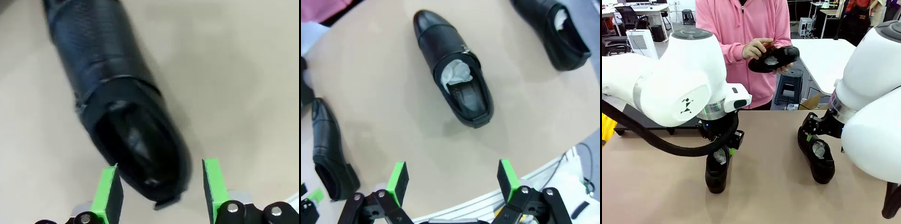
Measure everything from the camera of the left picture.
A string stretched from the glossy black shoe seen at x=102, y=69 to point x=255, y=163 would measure 219 mm.
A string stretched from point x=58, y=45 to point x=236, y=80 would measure 194 mm.
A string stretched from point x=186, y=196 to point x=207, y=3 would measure 234 mm.
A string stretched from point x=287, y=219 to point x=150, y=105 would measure 144 mm.
